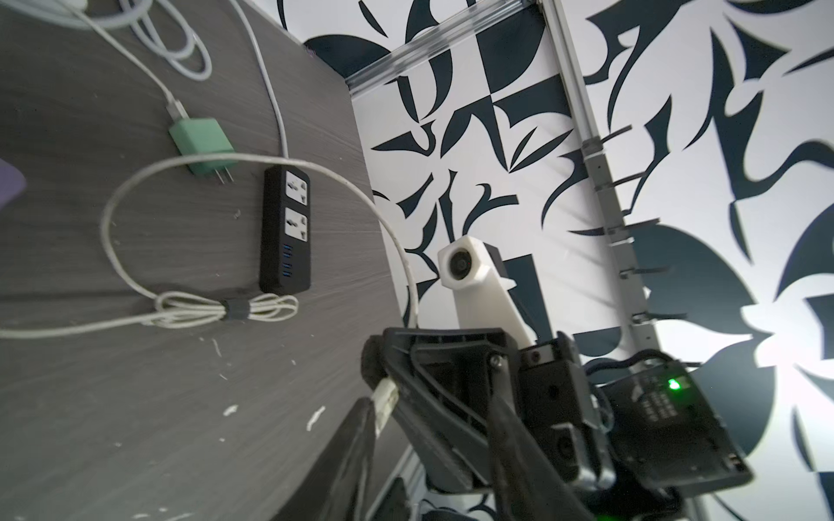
if the hand moves 60 centimeters straight ahead, does it still fall short of the teal cube adapter
=> No
How far across, left or right, is the teal cube adapter from the jaws, in centimetres?
=> 22.3 left
Does the hand have to go higher or lower in its camera image to point at the teal cube adapter?
=> up
